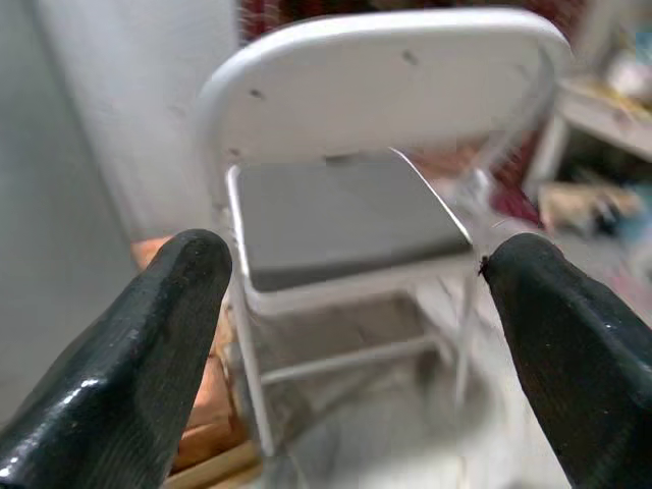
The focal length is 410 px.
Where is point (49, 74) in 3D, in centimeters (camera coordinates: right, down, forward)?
(-27.5, -16.5, 40.3)

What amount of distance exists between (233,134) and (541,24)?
1.079ft

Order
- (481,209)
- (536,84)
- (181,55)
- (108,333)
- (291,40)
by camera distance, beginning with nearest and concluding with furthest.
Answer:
(108,333)
(291,40)
(536,84)
(481,209)
(181,55)

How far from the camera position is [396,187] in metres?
0.798

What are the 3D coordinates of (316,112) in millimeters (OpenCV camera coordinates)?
(-9, -133, 424)

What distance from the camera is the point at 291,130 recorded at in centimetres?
44.1

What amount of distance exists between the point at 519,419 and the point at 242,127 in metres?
0.832

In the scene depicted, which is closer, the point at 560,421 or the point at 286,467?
the point at 560,421

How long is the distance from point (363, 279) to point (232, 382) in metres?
0.471

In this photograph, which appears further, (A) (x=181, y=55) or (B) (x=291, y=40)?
(A) (x=181, y=55)

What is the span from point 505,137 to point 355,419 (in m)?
0.630

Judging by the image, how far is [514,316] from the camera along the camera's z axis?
0.290 ft

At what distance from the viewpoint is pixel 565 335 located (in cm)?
7.1

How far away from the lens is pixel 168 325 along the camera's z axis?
0.068 meters

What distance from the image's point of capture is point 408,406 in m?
0.879

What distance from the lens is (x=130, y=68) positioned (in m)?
0.830

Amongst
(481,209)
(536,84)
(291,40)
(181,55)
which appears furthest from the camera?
(181,55)

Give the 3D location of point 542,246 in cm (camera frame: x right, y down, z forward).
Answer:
(4.8, 0.1, 9.0)

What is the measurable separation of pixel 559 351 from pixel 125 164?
38.83 inches

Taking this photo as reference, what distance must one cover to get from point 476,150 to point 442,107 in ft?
0.551

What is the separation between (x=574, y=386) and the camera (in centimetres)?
6.9

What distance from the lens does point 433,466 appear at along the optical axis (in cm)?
79.6

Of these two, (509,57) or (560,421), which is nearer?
(560,421)
